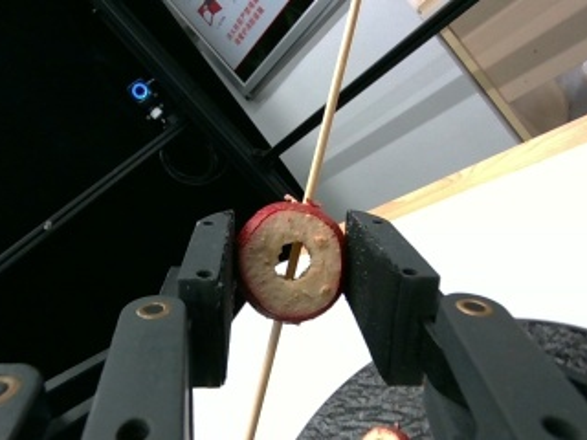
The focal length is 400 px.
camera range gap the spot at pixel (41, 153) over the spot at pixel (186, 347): 1.12 metres.
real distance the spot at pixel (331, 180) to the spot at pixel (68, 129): 1.06 metres.
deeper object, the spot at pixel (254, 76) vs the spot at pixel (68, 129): The spot at pixel (254, 76).
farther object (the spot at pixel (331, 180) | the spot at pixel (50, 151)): The spot at pixel (331, 180).
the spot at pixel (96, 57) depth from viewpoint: 1.39 metres.
